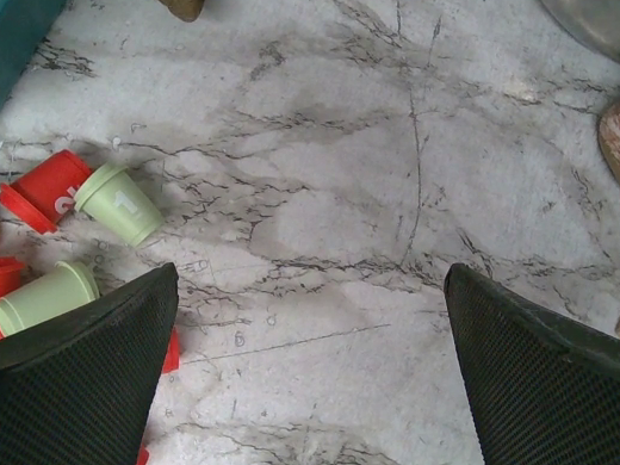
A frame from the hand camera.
Depth to the point at (8, 45), please.
That's 247 mm.

What's the z-distance of the point at (290, 279) from the camera?
About 292 mm.

Of the two, the point at (148, 341) and the point at (223, 336), which is closest to the camera?
The point at (148, 341) is closer.

